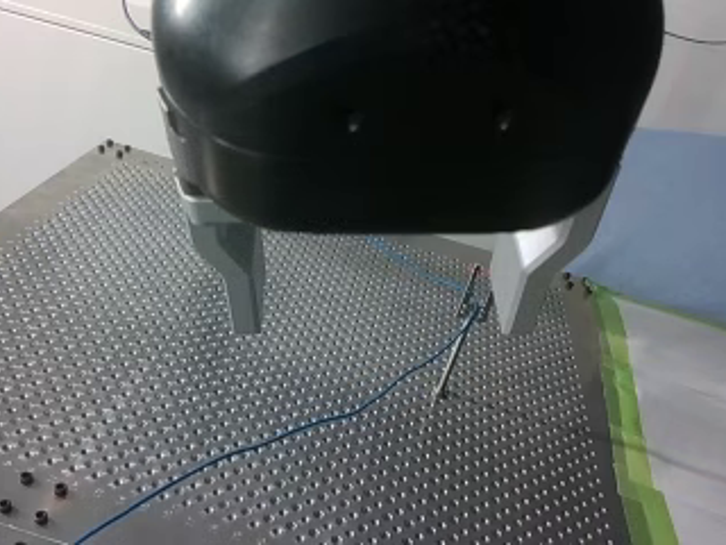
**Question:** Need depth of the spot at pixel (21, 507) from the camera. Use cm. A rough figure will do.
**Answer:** 52 cm

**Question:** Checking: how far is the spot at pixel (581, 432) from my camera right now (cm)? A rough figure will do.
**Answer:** 79 cm

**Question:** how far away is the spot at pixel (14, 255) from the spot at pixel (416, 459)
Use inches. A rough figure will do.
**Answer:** 21 in

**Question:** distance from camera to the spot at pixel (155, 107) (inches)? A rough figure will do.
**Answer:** 62 in

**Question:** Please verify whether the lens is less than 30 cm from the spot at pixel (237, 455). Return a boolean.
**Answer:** false

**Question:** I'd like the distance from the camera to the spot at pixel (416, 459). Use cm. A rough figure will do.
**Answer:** 68 cm

